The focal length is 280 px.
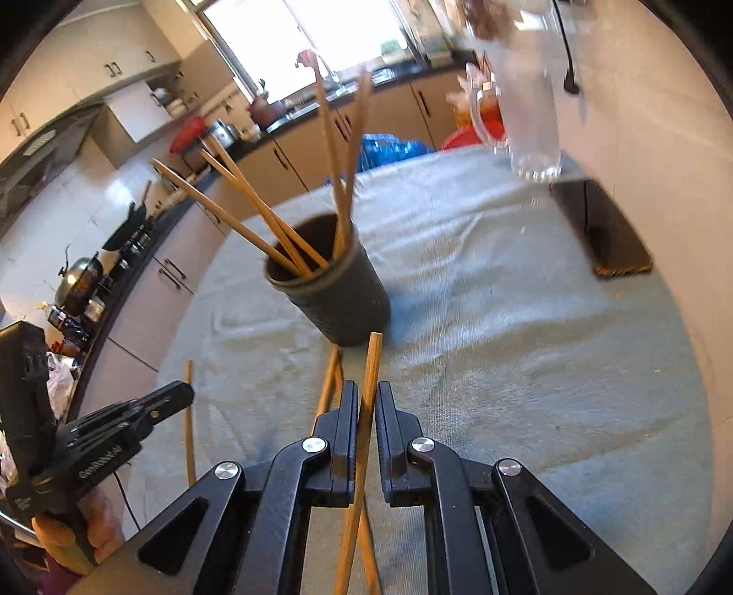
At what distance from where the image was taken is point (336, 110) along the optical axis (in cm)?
107.7

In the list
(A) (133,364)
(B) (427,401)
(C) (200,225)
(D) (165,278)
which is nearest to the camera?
(B) (427,401)

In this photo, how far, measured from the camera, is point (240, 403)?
28.0 cm

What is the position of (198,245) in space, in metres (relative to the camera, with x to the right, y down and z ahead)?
(-0.773, -0.339, 1.145)

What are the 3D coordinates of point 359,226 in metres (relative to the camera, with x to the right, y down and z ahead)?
(-0.002, -0.125, 0.380)

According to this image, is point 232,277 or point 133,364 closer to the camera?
point 232,277

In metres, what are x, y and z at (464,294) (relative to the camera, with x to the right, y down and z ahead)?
(0.095, -0.020, 0.247)

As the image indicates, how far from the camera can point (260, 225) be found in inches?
21.21

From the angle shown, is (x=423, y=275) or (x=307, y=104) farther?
(x=307, y=104)

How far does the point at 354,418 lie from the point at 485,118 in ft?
3.86

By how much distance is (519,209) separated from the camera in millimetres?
279

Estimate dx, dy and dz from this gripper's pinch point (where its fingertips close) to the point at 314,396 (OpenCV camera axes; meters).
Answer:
(-0.045, 0.037, 0.121)

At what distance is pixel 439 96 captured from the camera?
0.95 m

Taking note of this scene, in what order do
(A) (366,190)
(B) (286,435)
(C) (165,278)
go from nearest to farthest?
(B) (286,435) → (A) (366,190) → (C) (165,278)

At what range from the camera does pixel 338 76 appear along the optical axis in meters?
1.28

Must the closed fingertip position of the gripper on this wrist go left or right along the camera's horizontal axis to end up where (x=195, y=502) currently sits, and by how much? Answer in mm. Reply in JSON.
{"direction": "left", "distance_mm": 43}

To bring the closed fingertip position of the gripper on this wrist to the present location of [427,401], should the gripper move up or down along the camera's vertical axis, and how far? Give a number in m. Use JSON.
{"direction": "down", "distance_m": 0.029}

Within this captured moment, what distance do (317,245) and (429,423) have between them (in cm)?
17.7

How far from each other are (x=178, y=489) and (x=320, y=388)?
234 millimetres

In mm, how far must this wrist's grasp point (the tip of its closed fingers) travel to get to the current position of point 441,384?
103

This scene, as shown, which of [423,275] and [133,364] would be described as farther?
[133,364]

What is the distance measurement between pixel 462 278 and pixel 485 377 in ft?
0.34

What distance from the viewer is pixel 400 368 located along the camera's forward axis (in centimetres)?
23.3

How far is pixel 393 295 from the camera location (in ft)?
0.93

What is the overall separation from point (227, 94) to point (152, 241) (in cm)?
128.6

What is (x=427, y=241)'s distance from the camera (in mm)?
307

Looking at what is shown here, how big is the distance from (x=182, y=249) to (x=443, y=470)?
1.33 metres
